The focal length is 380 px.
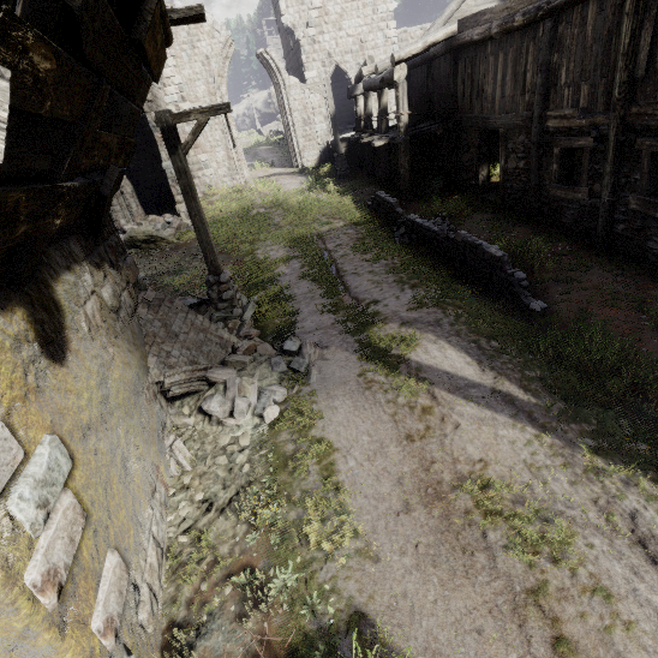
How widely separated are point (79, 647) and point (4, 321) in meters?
2.49

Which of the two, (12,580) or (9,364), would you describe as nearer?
(12,580)

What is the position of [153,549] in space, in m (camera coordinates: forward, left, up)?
(4.53, 2.04, -2.52)

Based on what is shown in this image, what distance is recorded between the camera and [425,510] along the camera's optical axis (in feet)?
14.9

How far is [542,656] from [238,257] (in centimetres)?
1240

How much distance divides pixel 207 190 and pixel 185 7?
19153 millimetres

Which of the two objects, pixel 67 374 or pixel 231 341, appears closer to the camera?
pixel 67 374

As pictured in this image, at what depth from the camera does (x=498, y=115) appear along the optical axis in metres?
11.7

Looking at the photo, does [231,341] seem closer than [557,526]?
No

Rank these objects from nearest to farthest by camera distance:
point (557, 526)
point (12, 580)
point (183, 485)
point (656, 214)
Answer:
point (12, 580)
point (557, 526)
point (183, 485)
point (656, 214)

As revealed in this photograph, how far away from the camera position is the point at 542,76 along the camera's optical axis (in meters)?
9.59

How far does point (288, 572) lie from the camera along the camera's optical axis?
172 inches

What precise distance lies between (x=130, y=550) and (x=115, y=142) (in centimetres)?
502

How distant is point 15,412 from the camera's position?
2.85 m

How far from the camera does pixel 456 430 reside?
17.8 feet

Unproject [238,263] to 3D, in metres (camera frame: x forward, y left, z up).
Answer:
(12.94, 3.12, 2.27)

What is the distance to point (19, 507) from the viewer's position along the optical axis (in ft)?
8.51

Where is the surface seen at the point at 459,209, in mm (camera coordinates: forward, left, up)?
(13261, -4506, 4194)

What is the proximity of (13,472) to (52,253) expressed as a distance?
250 cm

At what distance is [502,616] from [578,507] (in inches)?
57.8

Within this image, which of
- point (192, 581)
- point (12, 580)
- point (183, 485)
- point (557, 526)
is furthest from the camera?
point (183, 485)

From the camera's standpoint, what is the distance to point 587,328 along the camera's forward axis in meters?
6.15

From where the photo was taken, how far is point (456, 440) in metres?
5.30
